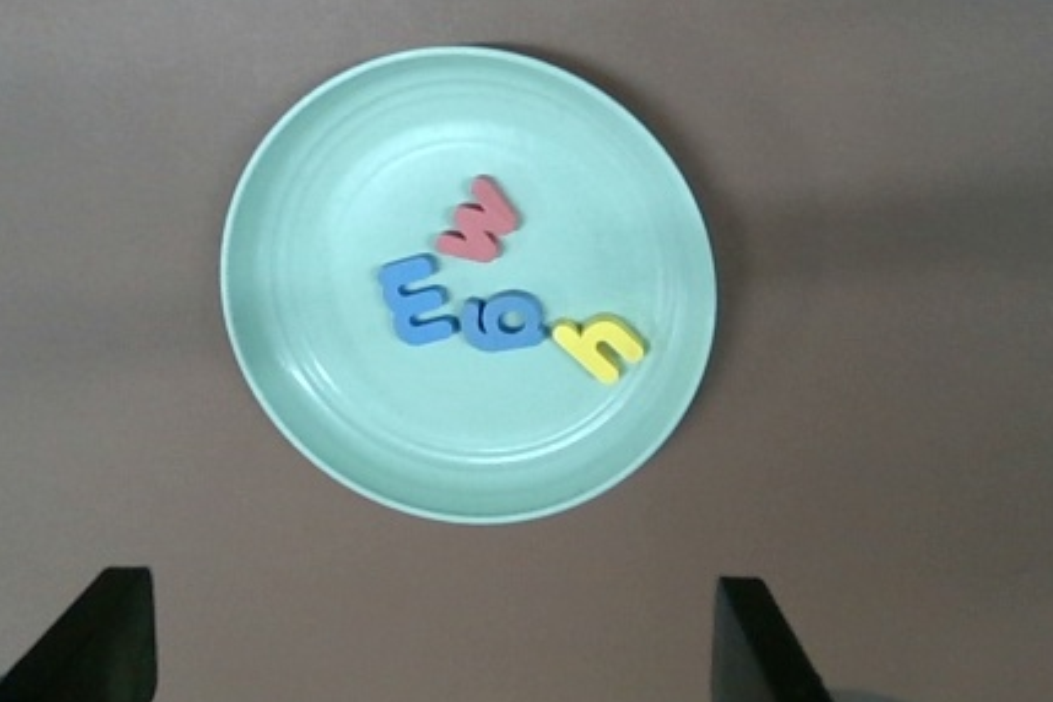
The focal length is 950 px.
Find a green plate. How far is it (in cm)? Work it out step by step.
Pixel: (452, 430)
Endpoints: (292, 109), (643, 460)
Size in the image = sqrt((643 - 292)^2 + (460 - 109)^2) = 496 px
Physical size ≈ 19.7 cm
Distance from the camera = focal length * physical size / size in the image = 950 * 19.7 / 496 = 37.7 cm
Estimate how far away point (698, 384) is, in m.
0.370
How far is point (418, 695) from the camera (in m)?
0.468
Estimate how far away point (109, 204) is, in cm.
41.7
